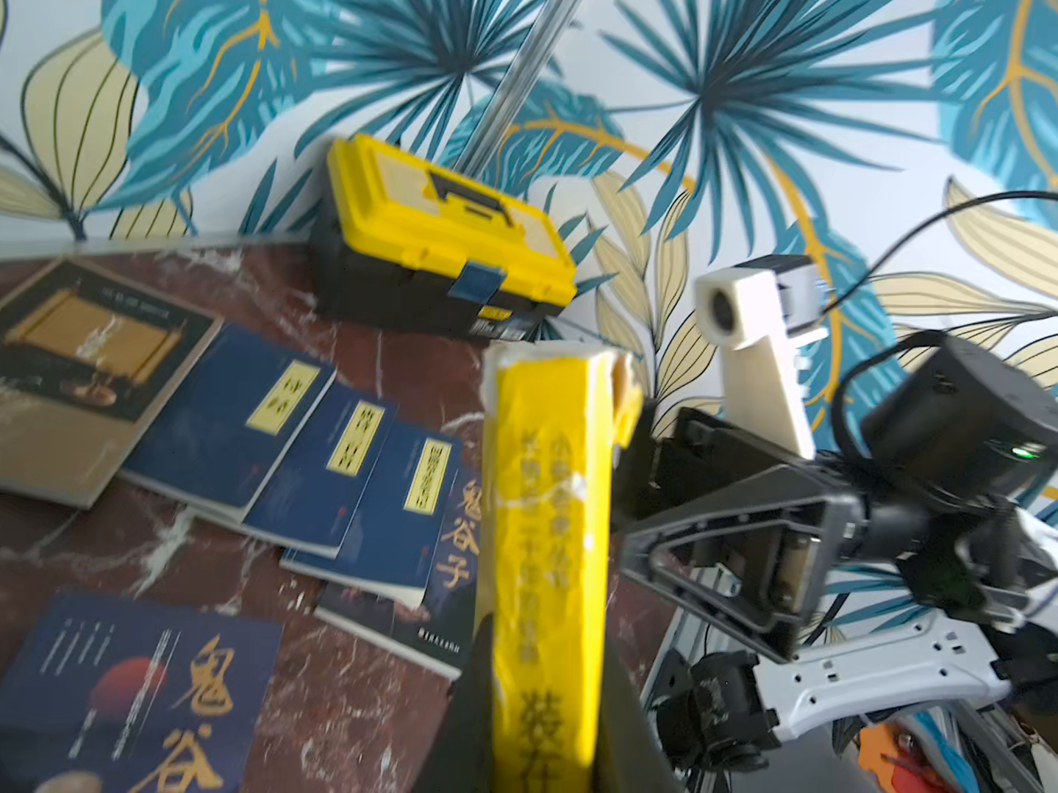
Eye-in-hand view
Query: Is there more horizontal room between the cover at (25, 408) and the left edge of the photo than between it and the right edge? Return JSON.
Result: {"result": "no"}
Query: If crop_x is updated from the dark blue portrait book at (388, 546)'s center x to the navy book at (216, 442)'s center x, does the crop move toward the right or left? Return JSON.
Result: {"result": "left"}
